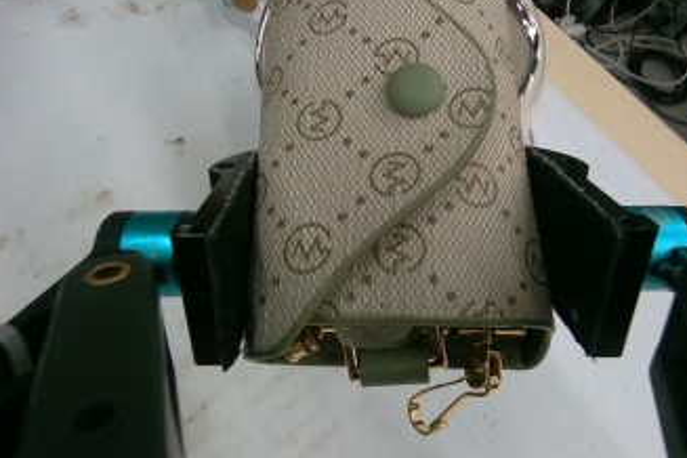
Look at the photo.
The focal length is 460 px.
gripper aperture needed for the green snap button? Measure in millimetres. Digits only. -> 12
